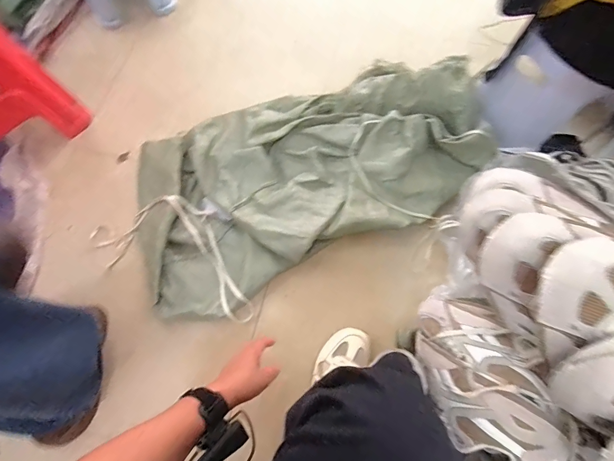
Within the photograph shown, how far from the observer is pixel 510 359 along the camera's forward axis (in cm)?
44.0

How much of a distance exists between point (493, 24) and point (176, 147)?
3.343 feet

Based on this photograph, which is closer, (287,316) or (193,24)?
(287,316)

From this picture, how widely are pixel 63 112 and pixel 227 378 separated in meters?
0.823

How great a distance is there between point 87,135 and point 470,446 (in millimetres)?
995

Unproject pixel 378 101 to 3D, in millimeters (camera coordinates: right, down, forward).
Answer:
(175, -314, 843)

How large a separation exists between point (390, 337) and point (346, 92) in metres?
0.579

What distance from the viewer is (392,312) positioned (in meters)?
0.746

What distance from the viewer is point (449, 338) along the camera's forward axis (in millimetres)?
513

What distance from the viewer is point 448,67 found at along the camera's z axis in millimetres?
838

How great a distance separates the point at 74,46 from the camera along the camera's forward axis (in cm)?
101.4

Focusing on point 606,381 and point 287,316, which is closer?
point 606,381

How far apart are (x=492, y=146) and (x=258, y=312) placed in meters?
0.621

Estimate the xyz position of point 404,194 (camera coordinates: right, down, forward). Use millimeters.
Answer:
(228, -85, 805)

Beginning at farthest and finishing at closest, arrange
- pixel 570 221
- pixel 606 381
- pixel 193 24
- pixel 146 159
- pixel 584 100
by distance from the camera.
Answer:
pixel 193 24
pixel 146 159
pixel 584 100
pixel 570 221
pixel 606 381

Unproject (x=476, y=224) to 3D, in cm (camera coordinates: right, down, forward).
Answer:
(21.7, -0.7, 44.2)

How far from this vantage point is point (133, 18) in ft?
3.427

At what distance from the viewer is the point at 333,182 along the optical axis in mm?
810

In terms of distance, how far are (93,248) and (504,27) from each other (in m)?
1.295

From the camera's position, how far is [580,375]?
33.5 centimetres

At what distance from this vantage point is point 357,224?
0.748 metres

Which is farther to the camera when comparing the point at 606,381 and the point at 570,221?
the point at 570,221

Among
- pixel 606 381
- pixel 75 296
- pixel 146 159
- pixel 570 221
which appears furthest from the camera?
pixel 146 159
